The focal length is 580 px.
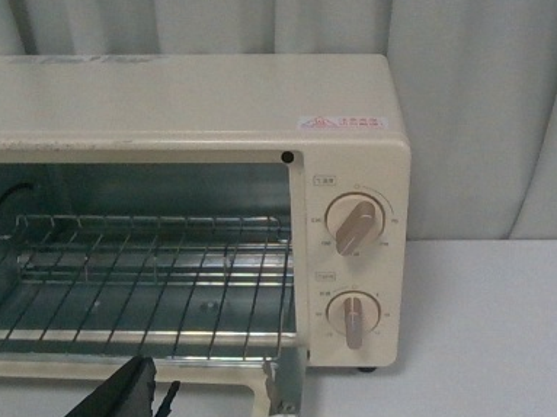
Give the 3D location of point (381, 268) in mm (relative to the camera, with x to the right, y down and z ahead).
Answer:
(67, 38, 369)

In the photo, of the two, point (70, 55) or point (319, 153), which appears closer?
point (319, 153)

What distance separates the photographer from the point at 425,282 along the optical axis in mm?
553

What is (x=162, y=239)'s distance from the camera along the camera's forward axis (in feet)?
1.808

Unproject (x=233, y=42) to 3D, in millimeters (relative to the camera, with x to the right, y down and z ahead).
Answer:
(-38, -143, 508)

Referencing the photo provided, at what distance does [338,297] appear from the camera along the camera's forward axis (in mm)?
383

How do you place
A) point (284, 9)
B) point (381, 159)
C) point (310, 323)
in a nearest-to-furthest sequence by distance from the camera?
point (381, 159) < point (310, 323) < point (284, 9)

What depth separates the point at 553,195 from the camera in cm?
55.8

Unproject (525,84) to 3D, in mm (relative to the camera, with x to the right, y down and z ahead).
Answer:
(222, -111, 509)

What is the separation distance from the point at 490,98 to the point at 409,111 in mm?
75

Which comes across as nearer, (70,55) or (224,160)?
(224,160)

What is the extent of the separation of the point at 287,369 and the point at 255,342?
31 millimetres

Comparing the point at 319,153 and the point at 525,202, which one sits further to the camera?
the point at 525,202

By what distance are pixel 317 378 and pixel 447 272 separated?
0.193 meters

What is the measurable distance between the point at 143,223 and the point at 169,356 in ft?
0.608

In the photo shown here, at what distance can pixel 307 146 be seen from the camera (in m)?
0.332

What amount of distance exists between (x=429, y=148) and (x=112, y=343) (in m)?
0.333

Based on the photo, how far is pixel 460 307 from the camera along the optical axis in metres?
0.518

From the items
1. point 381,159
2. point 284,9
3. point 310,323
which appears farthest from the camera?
point 284,9

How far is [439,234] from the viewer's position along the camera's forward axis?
613mm

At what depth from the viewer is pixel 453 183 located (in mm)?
573

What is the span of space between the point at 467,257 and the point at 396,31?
24.3cm

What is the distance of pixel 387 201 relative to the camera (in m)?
0.341
